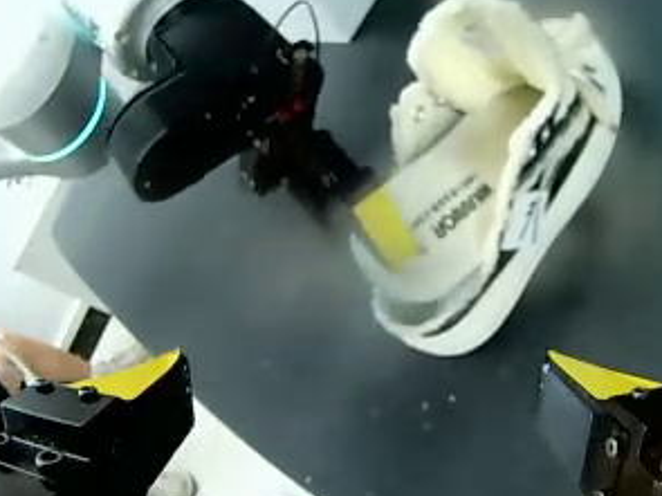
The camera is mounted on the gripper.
The point at [209, 102] lies at roughly 8.7 inches from the camera.
Comparing the point at [54, 140] and the point at [254, 126], the more distant object is the point at [54, 140].
Of the two, the point at [319, 476] and the point at [194, 196], the one nearest the camera is the point at [319, 476].
The point at [245, 86] sits 8.9 inches from the camera.
Along the camera's viewing axis, the point at [290, 277] is 15.2 inches out.
